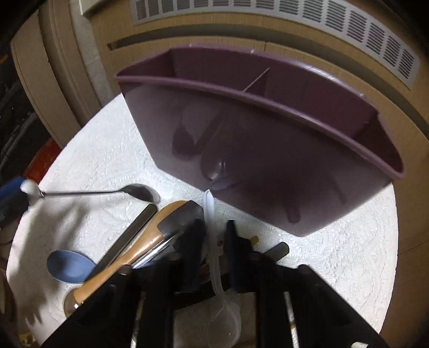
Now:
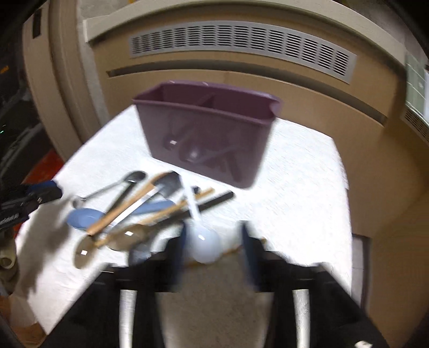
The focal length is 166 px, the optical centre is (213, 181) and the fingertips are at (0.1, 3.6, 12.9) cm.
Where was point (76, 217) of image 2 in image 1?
[60, 261]
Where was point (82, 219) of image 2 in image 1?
[66, 266]
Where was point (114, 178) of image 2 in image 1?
[102, 198]
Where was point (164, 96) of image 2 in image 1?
[176, 67]
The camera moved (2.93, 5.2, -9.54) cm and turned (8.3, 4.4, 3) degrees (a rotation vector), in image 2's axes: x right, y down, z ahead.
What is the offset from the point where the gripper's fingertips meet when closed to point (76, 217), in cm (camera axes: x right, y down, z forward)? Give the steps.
In image 1: (60, 261)
Lens distortion: too large to triangulate
Estimated depth ≈ 16.3 cm
Right of the camera ≈ -18.6 cm
Down from the camera ≈ 4.9 cm
Offset = (right, down, depth) - fingertips = (-18.6, 4.9, 16.3) - (0.1, 3.6, 12.9) = (-18.7, 1.3, 3.4) cm
Between the fingers? no
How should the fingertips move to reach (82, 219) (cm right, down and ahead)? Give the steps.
In image 1: (66, 266)
Lens distortion: too large to triangulate
Estimated depth ≈ 16.5 cm
Right of the camera ≈ -17.6 cm
Down from the camera ≈ 5.2 cm
Offset = (right, down, depth) - fingertips = (-17.6, 5.2, 16.5) - (0.1, 3.6, 12.9) = (-17.7, 1.6, 3.6) cm
Between the fingers? no
